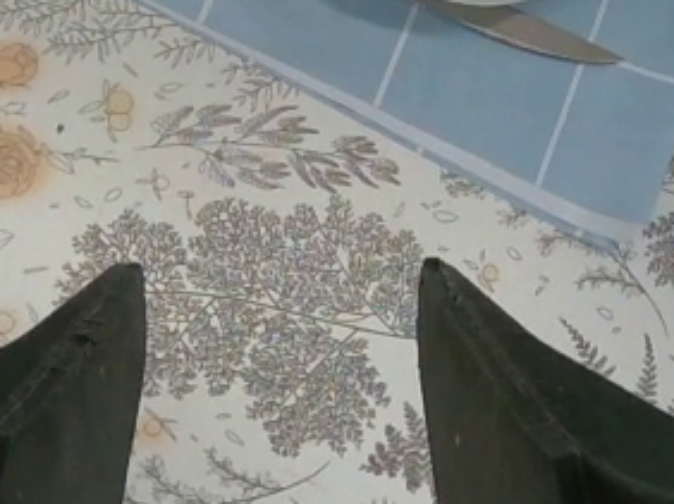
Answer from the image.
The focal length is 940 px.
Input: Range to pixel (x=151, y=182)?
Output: The camera is 14.9 inches from pixel (x=151, y=182).
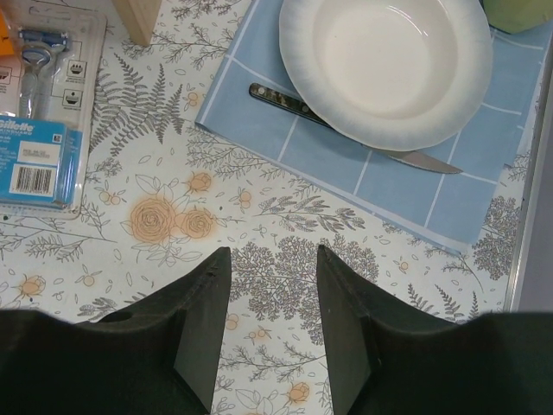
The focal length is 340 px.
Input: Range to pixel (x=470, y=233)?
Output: The camera is 13.5 inches from pixel (x=470, y=233).
